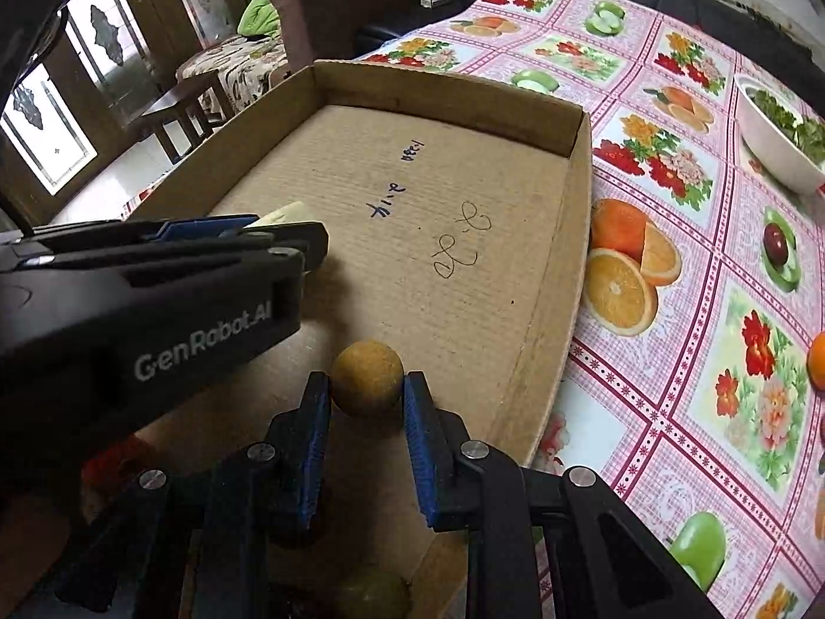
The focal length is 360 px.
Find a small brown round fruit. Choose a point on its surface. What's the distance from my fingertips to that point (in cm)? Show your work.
Where the fingertips would meet: at (366, 390), depth ≈ 12.9 cm
Small brown round fruit: at (368, 369), depth ≈ 11.3 cm
Ahead = object depth − fingertip depth = 11.3 − 12.9 = -1.6 cm
Right of the fingertips ≈ 0.1 cm
Down from the fingertips ≈ -1.1 cm
Distance = √(ahead² + right² + down²) = √((-1.6)² + 0.1² + (-1.1)²) = 1.9 cm
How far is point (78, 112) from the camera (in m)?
1.876
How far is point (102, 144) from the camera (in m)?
2.181
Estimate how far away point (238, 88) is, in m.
1.574
